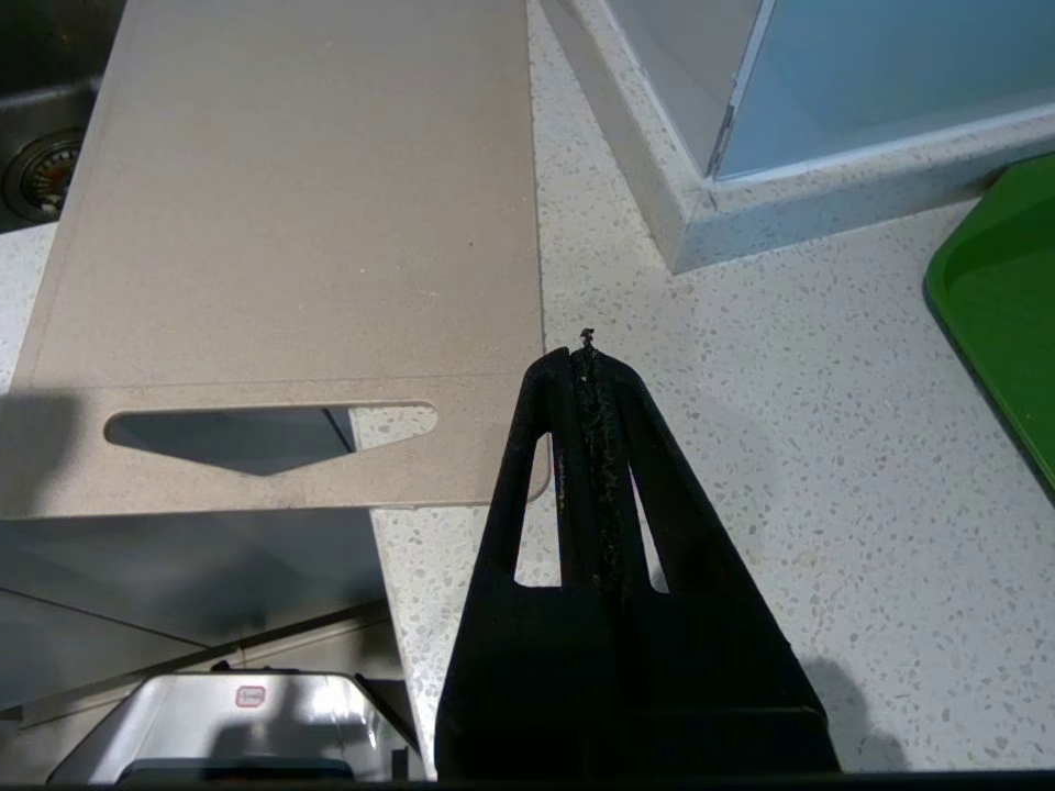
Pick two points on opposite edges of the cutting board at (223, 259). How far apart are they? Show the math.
Physical size ≈ 26.3 cm
Endpoints: (48, 259), (537, 259)
Size in the image = 537 − 48 = 489 px
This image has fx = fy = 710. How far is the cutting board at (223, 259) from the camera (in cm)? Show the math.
Depth = focal length × physical size / size in the image = 710 × 26.3 / 489 = 38.2 cm
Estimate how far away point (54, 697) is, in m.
1.036
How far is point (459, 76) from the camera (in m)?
0.427
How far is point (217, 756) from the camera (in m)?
0.842
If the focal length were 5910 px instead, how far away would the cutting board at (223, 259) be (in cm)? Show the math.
Depth = focal length × physical size / size in the image = 5910 × 26.3 / 489 = 317.9 cm
